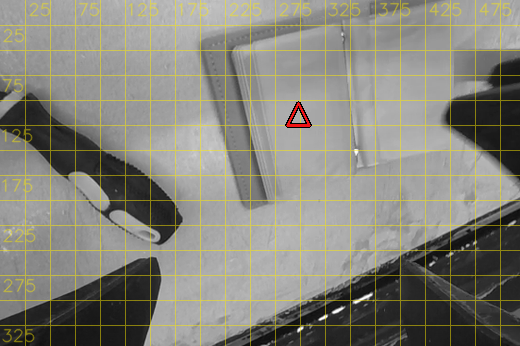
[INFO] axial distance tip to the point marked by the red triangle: 11 centimetres
